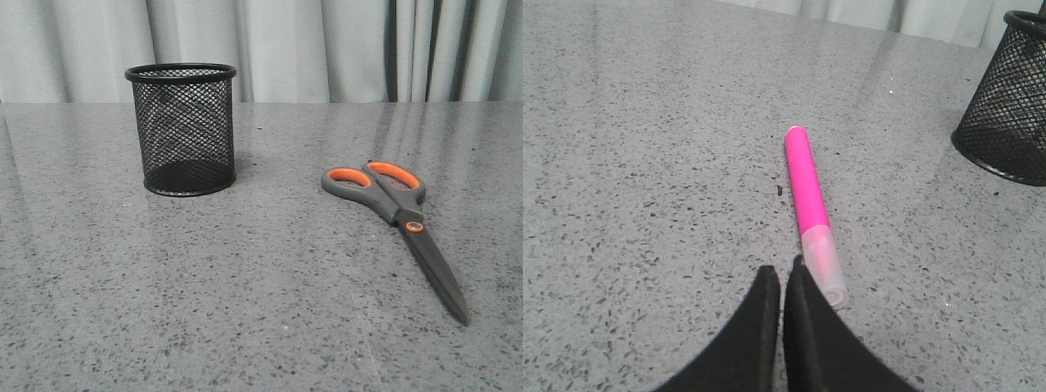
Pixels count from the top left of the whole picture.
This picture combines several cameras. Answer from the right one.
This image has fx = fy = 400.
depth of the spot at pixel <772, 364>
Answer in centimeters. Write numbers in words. seven centimetres
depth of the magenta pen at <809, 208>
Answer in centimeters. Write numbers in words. twenty centimetres
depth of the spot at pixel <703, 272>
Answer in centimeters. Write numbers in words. seventeen centimetres
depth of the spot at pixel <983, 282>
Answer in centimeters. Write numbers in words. twenty centimetres
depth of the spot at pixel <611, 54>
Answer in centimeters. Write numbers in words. thirty-three centimetres
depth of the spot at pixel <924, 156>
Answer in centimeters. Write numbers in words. twenty-nine centimetres
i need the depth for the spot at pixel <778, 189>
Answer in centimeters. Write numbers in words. twenty-three centimetres
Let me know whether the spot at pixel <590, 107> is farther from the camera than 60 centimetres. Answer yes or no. no
